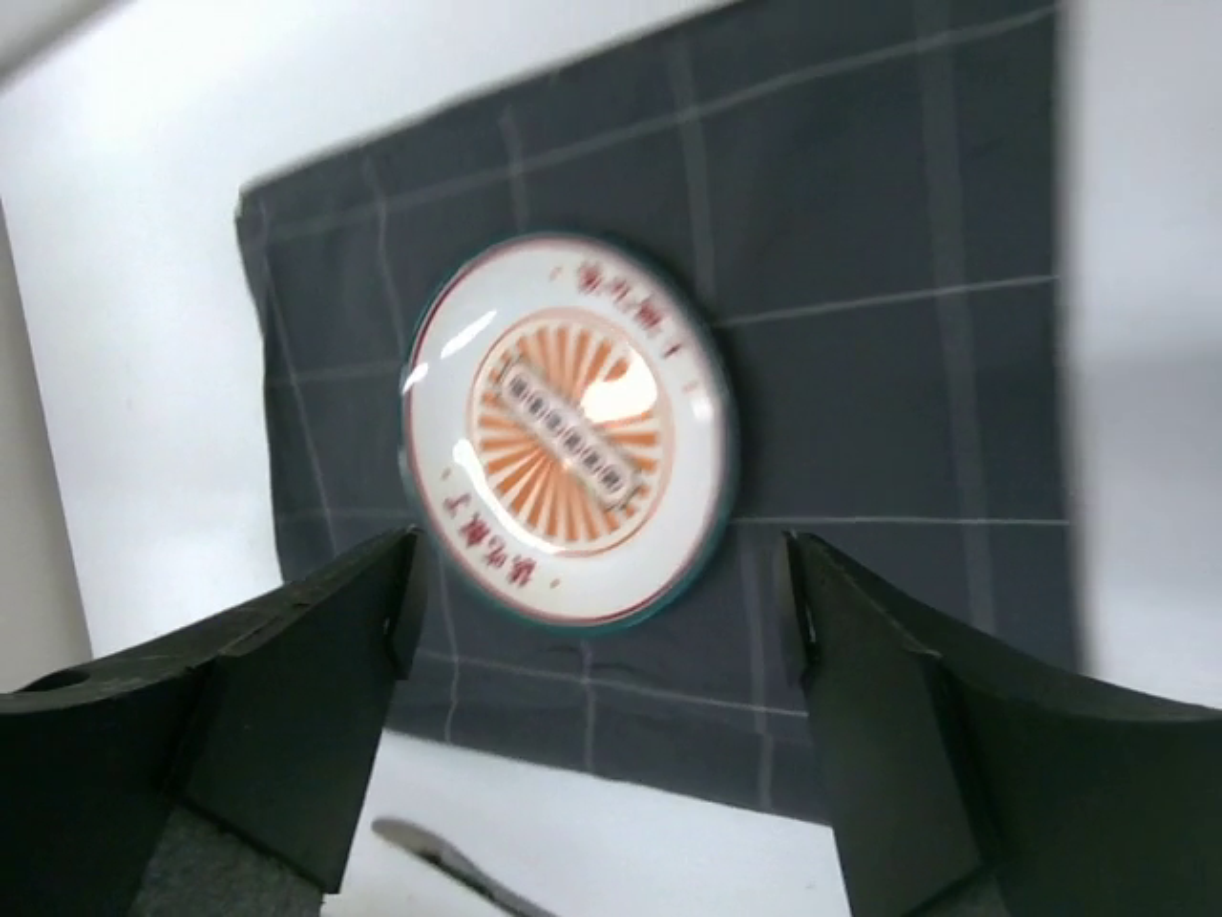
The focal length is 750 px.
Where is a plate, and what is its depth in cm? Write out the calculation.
Position in the image: (566, 392)
Endpoints: (567, 234), (567, 627)
Size in the image = 627 − 234 = 393 px
Physical size ≈ 19.5 cm
Depth = focal length × physical size ÷ size in the image = 750 × 19.5 ÷ 393 = 37.2 cm
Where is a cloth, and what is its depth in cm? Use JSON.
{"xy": [833, 167], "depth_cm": 29.9}
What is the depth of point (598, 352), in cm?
36.7
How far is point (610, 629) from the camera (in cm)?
36.9
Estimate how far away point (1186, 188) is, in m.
0.247
